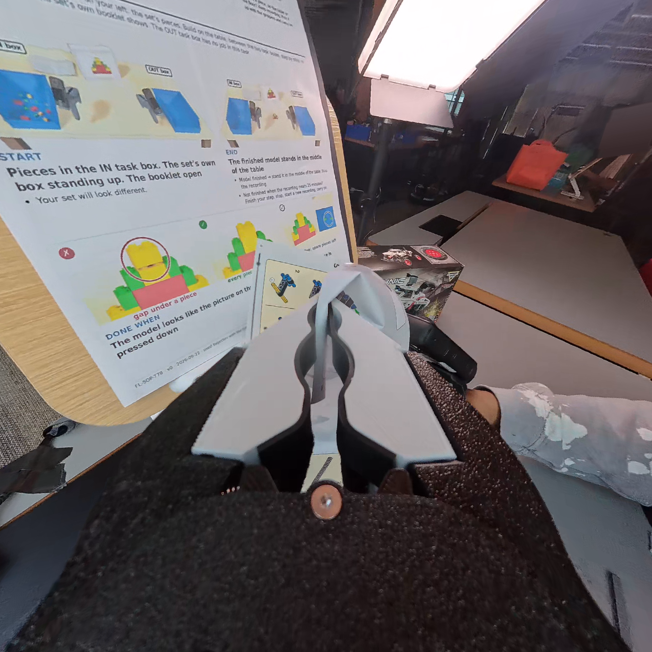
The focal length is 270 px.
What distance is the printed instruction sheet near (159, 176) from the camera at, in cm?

18.9 cm

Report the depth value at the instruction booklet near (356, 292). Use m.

0.147 m

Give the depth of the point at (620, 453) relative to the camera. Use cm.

29.9 cm

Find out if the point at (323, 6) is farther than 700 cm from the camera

No

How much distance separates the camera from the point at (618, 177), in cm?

267.5 cm

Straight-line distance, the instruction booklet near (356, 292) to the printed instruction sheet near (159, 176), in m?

0.163 m

